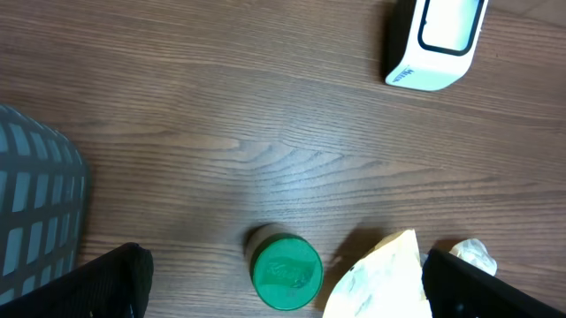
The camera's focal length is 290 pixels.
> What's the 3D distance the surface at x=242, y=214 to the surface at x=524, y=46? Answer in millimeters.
roughly 496 mm
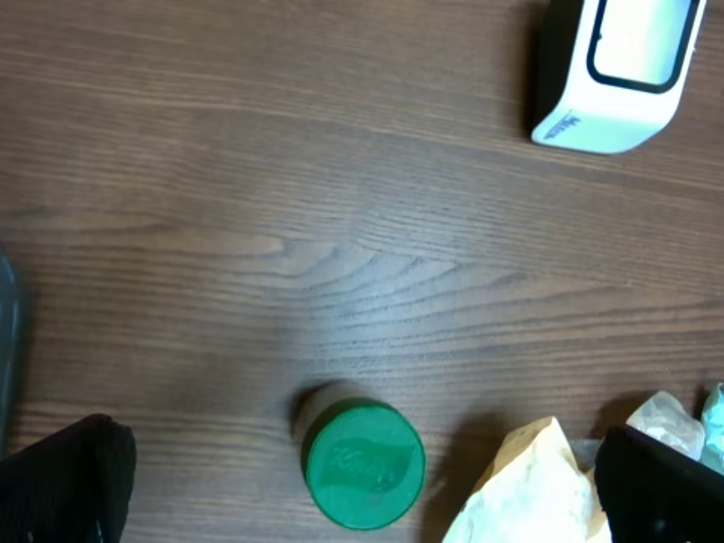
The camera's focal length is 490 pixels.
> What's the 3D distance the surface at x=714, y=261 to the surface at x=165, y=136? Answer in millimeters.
roughly 450 mm
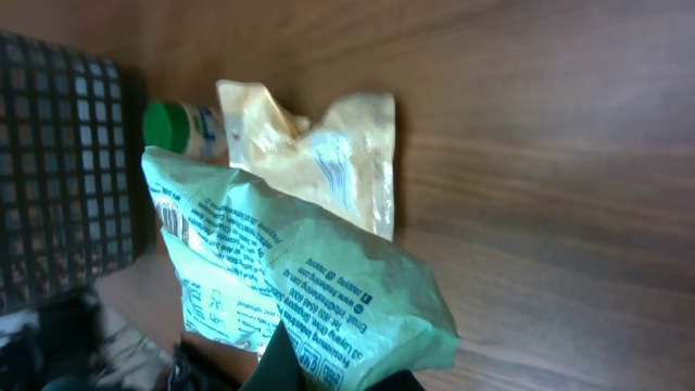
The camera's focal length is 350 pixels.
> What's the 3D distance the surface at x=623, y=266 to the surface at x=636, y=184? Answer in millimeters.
roughly 54 mm
